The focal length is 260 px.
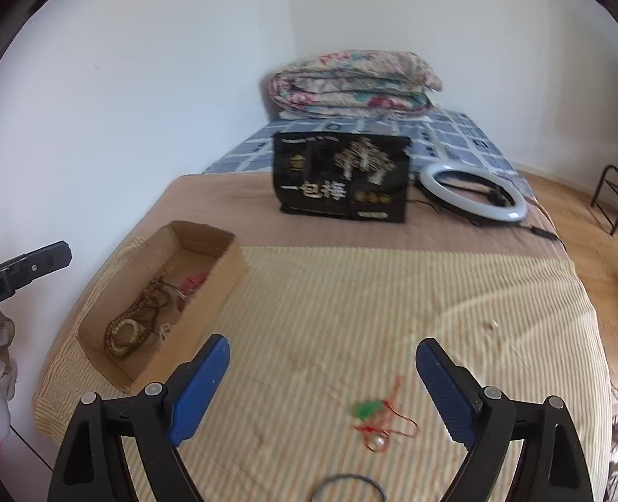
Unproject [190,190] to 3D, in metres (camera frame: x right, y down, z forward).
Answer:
(-0.313, -0.164, 0.617)

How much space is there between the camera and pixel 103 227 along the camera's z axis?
0.46 metres

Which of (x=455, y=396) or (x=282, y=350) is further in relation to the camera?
(x=282, y=350)

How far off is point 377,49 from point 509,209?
4.299 feet

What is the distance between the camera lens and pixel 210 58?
662mm

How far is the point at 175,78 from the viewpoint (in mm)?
557

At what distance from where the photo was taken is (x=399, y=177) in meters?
0.38

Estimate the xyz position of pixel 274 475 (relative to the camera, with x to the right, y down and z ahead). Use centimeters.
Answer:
(-3.7, 21.3, 17.4)

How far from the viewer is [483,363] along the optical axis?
22.1 centimetres

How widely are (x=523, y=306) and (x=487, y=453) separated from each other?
336mm

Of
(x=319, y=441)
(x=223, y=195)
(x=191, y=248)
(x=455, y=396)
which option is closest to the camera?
(x=455, y=396)

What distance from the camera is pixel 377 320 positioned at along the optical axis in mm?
290

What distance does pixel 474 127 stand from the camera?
3.057ft

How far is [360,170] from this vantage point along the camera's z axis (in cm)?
39.7

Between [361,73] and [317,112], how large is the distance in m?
0.27

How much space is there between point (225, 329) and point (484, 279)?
36.5 cm

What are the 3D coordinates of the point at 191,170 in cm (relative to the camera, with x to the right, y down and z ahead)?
(-37.5, -26.1, 73.2)

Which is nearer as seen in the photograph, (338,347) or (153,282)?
(338,347)

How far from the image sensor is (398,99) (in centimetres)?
91.2

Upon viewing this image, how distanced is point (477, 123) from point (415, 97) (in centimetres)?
68.2

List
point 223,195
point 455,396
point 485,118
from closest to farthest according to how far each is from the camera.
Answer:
point 455,396, point 223,195, point 485,118

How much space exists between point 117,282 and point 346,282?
0.35 m

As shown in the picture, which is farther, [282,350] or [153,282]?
[153,282]
